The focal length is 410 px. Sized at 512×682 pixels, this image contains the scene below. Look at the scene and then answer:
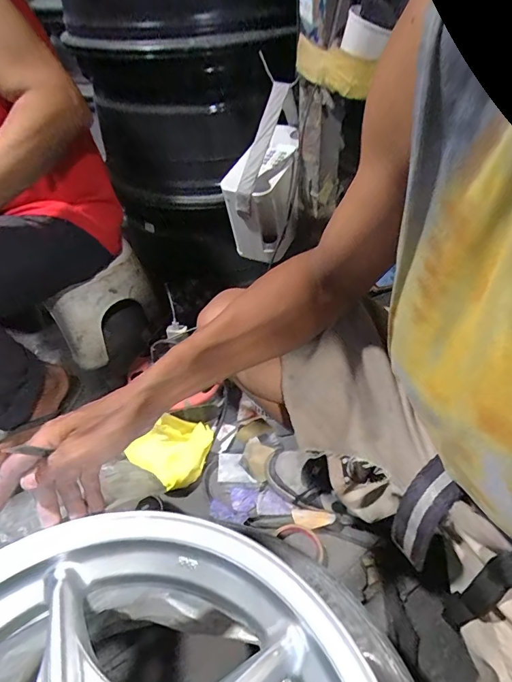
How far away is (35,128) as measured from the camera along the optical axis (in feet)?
1.879

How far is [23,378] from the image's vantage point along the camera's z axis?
696mm

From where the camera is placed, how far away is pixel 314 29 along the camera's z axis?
58.9cm

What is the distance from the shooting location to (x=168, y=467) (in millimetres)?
775

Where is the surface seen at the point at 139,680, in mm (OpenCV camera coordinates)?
(-156, 455, 553)

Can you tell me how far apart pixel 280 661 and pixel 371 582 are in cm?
37.1

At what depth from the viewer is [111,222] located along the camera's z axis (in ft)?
2.768

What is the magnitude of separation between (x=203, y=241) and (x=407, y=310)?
2.235ft

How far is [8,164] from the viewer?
564mm

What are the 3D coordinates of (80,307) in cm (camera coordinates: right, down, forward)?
(-37.4, -7.0, 87.7)

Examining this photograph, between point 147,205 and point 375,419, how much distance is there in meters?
0.706

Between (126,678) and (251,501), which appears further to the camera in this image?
(251,501)

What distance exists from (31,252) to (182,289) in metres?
0.373

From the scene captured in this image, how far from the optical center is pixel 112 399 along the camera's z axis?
1.242 feet

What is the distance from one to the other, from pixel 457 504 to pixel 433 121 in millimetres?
304

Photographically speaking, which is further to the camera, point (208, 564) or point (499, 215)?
point (208, 564)

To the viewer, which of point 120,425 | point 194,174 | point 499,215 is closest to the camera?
point 499,215

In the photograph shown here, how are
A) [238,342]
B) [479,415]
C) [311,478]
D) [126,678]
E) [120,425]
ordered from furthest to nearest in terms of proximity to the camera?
[311,478]
[126,678]
[238,342]
[120,425]
[479,415]

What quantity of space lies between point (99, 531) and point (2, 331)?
0.427 meters

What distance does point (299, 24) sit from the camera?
60.5 cm

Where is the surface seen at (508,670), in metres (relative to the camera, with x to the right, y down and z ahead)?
(0.212, 0.276, 0.346)

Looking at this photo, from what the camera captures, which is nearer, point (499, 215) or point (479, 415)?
point (499, 215)

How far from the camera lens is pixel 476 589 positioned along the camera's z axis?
1.158 ft
